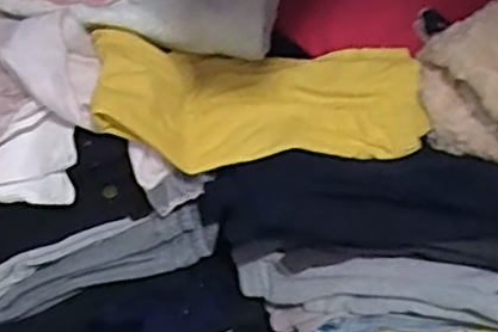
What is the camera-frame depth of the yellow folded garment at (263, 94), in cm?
70.5
